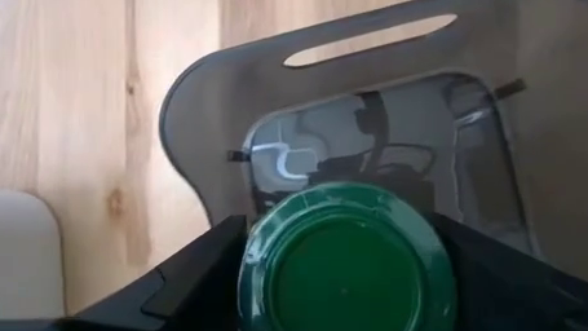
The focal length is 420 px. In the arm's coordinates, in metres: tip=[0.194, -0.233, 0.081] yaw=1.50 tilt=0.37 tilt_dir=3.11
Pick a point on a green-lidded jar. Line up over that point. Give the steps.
Green-lidded jar: pixel (348, 291)
Going straight down, the gripper lands at: (329, 235)
Gap right in the image ~ 0.002 m
Gap up in the image ~ -0.006 m
Image right, in the arm's axes = (cos(yaw), sin(yaw)) = (cos(1.50), sin(1.50)) = (0.071, 0.997)
Image up, in the arm's axes = (-sin(yaw), cos(yaw)) = (-0.997, 0.071)
Move = gap right * image right + gap up * image up = 0.002 * (0.071, 0.997) + (-0.006) * (-0.997, 0.071) = (0.006, 0.002) m
Goal = tip + move = (0.194, -0.233) + (0.006, 0.002) = (0.200, -0.231) m
Length of the move = sqrt(0.006**2 + 0.002**2) = 0.006 m
Lined up already (within 0.02 m)? 0.006 < 0.02, so yes
